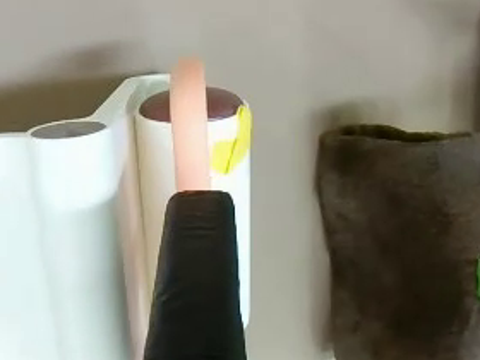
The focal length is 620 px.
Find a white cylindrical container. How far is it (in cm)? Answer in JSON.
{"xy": [76, 163], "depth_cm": 17.5}
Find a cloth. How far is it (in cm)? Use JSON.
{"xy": [415, 206], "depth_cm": 31.5}
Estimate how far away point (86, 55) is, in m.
0.26
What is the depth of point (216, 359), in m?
0.11
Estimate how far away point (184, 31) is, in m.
0.28
